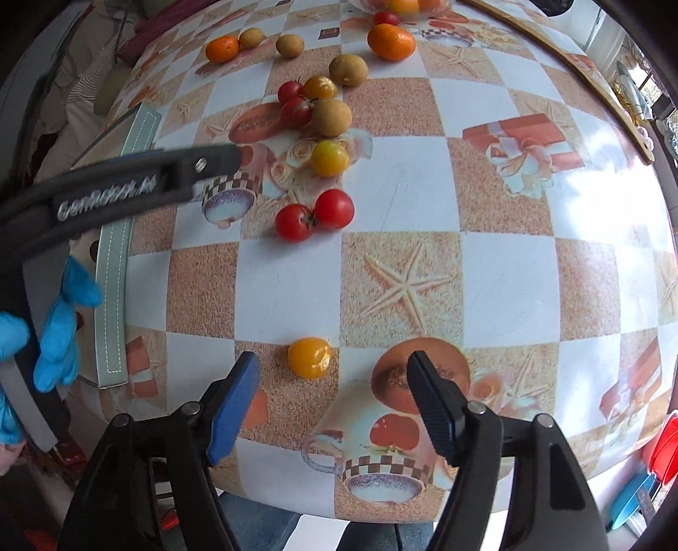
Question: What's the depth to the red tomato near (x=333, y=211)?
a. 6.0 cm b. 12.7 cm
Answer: b

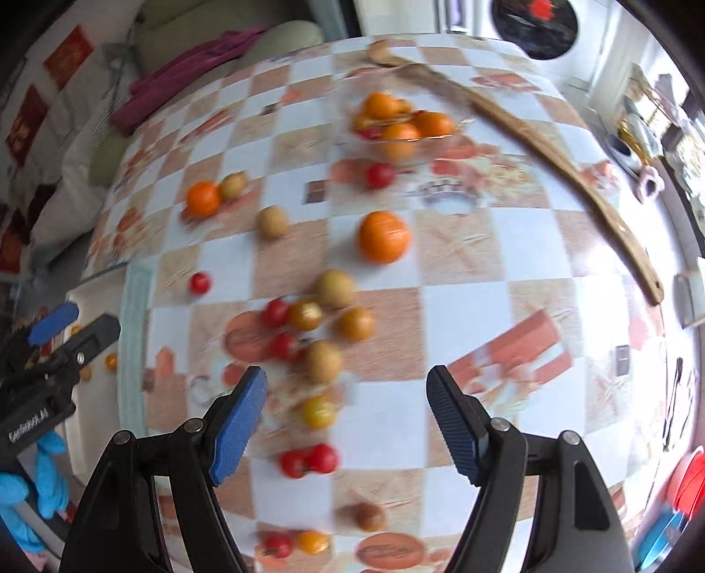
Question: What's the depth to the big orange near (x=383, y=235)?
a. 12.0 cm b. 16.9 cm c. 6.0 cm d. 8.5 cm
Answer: b

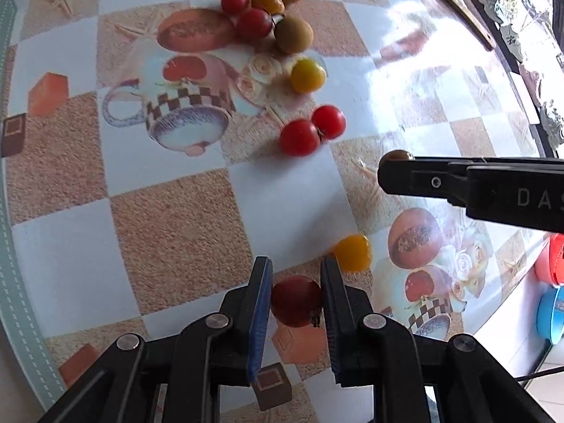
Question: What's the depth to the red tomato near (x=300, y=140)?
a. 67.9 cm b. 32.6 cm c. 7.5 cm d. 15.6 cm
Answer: d

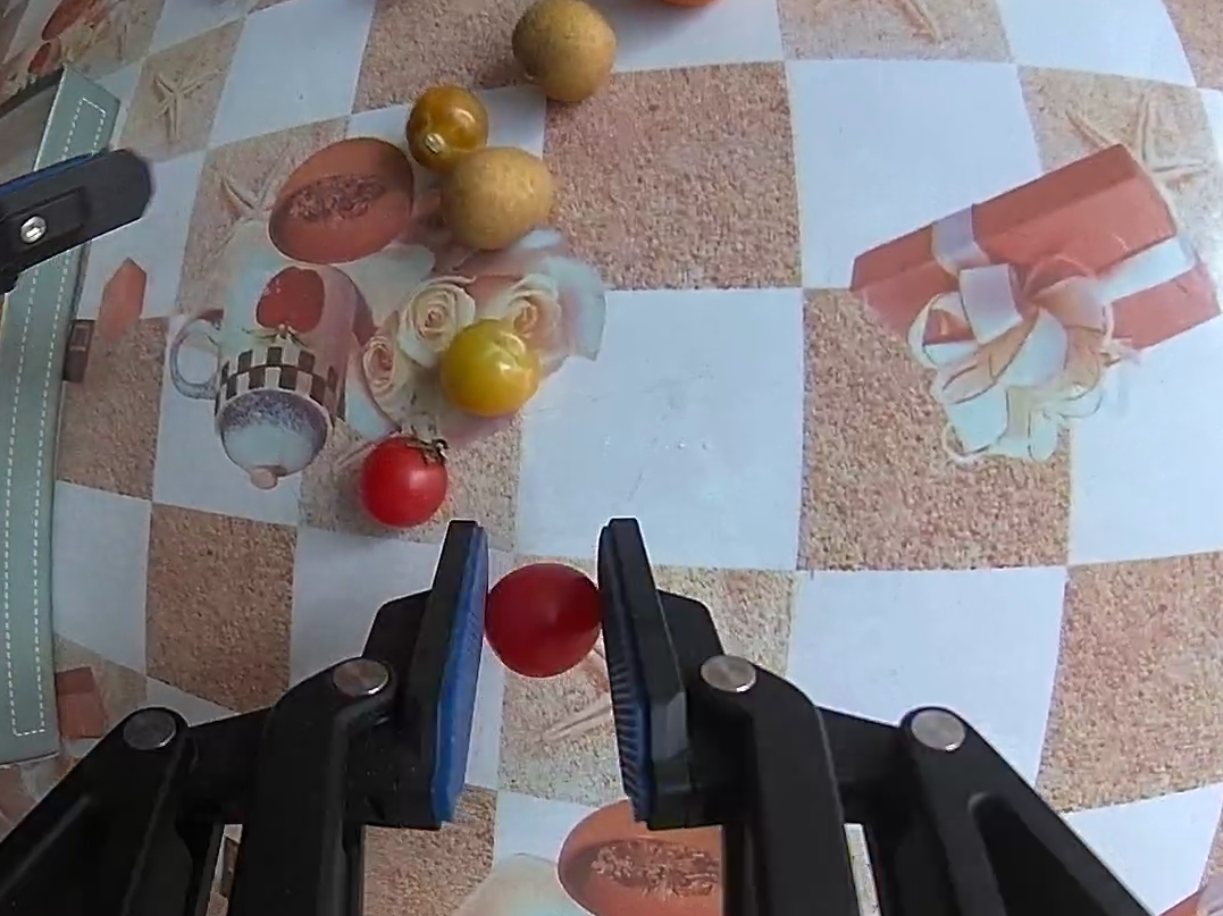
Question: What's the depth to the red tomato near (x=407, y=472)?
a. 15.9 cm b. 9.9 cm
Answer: a

